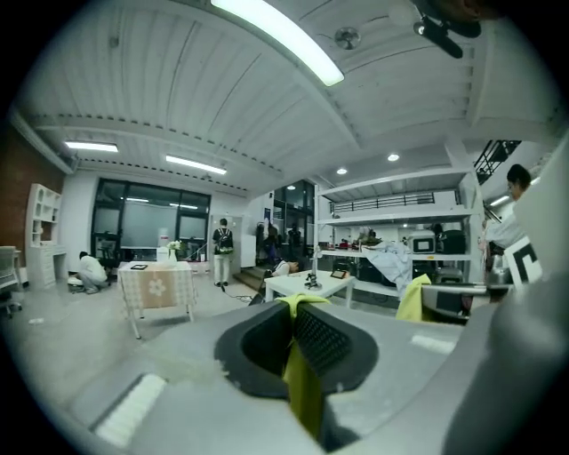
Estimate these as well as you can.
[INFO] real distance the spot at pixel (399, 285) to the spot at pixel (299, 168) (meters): 2.74
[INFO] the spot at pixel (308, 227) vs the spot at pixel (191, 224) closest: spot at pixel (191, 224)
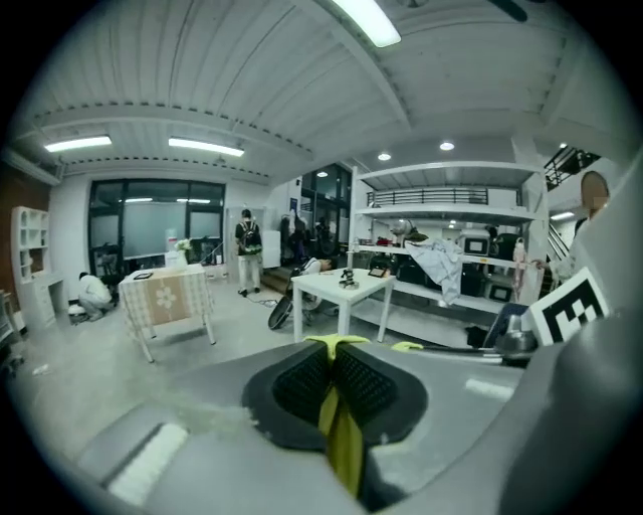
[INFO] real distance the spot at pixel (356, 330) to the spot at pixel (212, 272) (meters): 3.43
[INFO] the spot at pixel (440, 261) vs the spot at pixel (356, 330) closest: spot at pixel (440, 261)
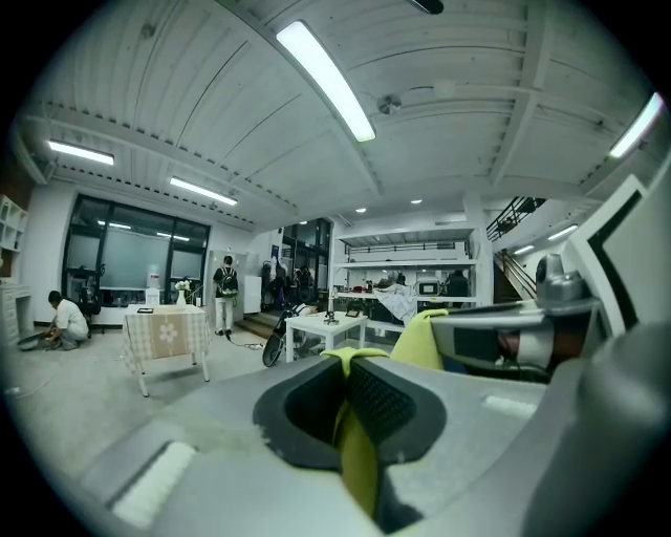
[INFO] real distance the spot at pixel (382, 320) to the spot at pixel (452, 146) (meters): 2.44
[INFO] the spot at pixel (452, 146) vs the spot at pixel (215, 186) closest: spot at pixel (452, 146)
